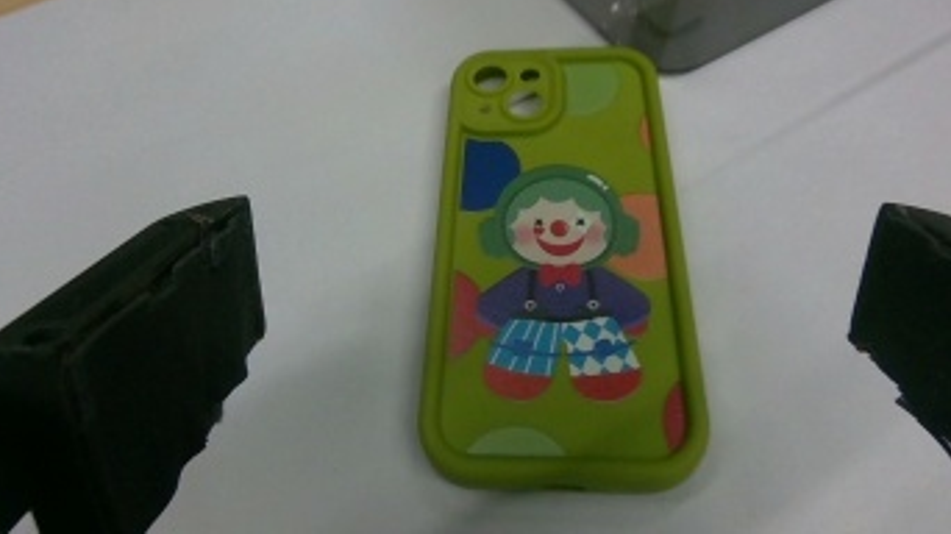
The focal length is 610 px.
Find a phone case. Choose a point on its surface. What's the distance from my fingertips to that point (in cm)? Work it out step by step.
Where the fingertips would meet: at (551, 241), depth: about 11.4 cm
Phone case: at (563, 393), depth: about 16.1 cm
Forward = object depth - fingertip depth = 16.1 - 11.4 = 4.7 cm
Right of the fingertips: about 0.7 cm
Down from the fingertips: about 4.4 cm
Straight-line distance = sqrt(forward^2 + right^2 + down^2) = sqrt(4.7^2 + 0.7^2 + 4.4^2) = 6.5 cm
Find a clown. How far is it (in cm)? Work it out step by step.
Location: (560, 307)
Edges: (496, 283), (629, 283)
Apparent size = 629 - 496 = 133 px
Real size: about 3.9 cm
Distance from the camera = focal length * real size / apparent size = 610 * 3.9 / 133 = 17.9 cm
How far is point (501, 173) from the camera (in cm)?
20.1
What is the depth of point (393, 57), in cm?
25.1
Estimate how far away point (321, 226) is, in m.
0.208
